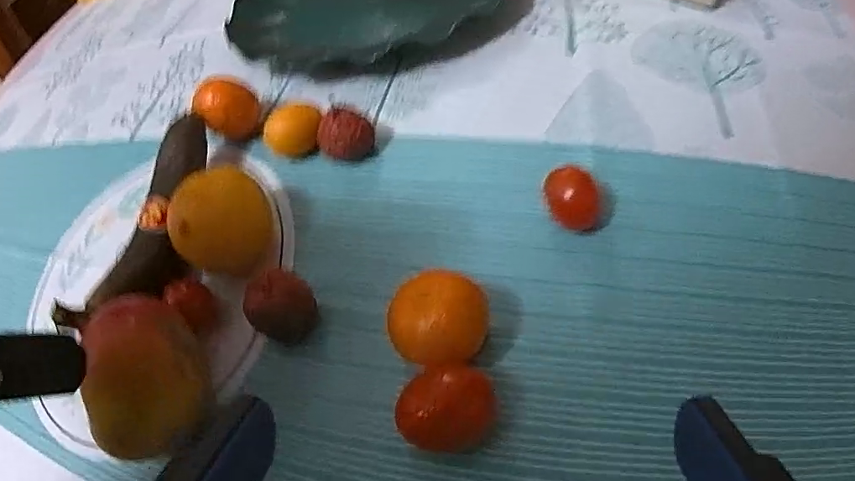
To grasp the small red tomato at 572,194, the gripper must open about 1 in.
